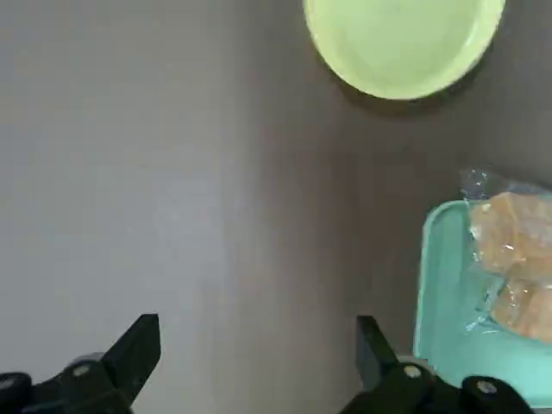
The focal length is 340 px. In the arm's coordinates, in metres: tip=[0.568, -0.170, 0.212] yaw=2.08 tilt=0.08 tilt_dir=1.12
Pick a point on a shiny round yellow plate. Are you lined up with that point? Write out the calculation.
Shiny round yellow plate: pixel (395, 49)
Spot straight below the gripper: (264, 220)
Error right in the image ≈ 0.131 m
Error up in the image ≈ 0.174 m
Image right, in the arm's axes = (cos(yaw), sin(yaw)) = (cos(2.08), sin(2.08)) = (-0.487, 0.873)
Image up, in the arm's axes = (-sin(yaw), cos(yaw)) = (-0.873, -0.487)
Move = error right × image right + error up × image up = 0.131 × (-0.487, 0.873) + 0.174 × (-0.873, -0.487) = (-0.216, 0.030) m
Goal = tip + move = (0.568, -0.170) + (-0.216, 0.030) = (0.352, -0.140) m
Length of the move = √((-0.216)² + 0.030²) = 0.218 m
Lined up (within 0.02 m)? 0.218 ≥ 0.02, so no
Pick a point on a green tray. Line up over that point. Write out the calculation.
Green tray: pixel (486, 349)
Spot straight below the gripper: (264, 220)
Error right in the image ≈ 0.269 m
Error up in the image ≈ -0.164 m
Image right, in the arm's axes = (cos(yaw), sin(yaw)) = (cos(2.08), sin(2.08)) = (-0.487, 0.873)
Image up, in the arm's axes = (-sin(yaw), cos(yaw)) = (-0.873, -0.487)
Move = error right × image right + error up × image up = 0.269 × (-0.487, 0.873) + (-0.164) × (-0.873, -0.487) = (0.012, 0.315) m
Goal = tip + move = (0.568, -0.170) + (0.012, 0.315) = (0.580, 0.145) m
Length of the move = √(0.012² + 0.315²) = 0.315 m
Lined up to begin with (within 0.02 m)? 0.315 ≥ 0.02, so no
